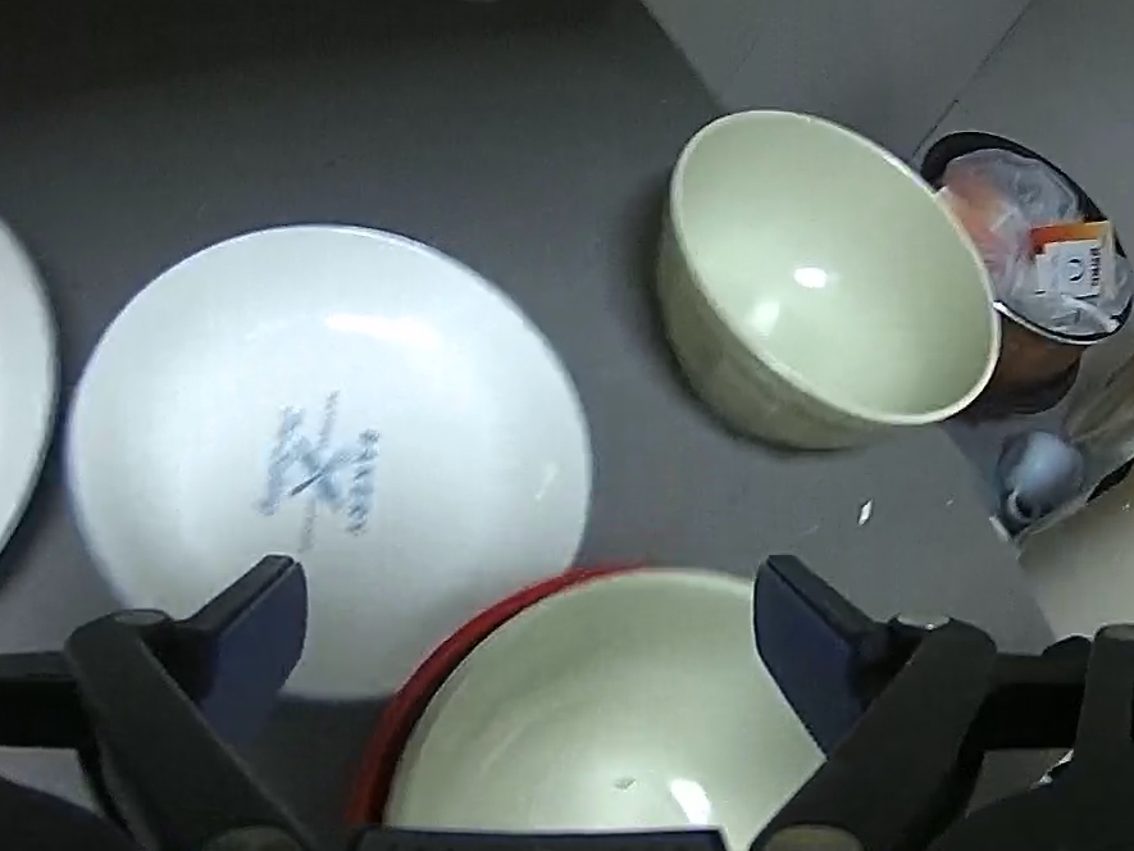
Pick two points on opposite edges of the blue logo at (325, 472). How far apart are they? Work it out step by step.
True size ≈ 3.8 cm
Edges: (267, 460), (375, 484)
Size in pixels = √((375 - 267)² + (484 - 460)²) = 111 px
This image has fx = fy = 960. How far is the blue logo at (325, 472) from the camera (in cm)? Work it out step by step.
Distance = focal length × true size / size in pixels = 960 × 3.8 / 111 = 32.9 cm
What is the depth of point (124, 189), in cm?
36.9
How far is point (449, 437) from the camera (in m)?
0.341
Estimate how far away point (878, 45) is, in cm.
78.9
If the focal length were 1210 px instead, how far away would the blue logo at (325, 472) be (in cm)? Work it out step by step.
Distance = focal length × true size / size in pixels = 1210 × 3.8 / 111 = 41.4 cm
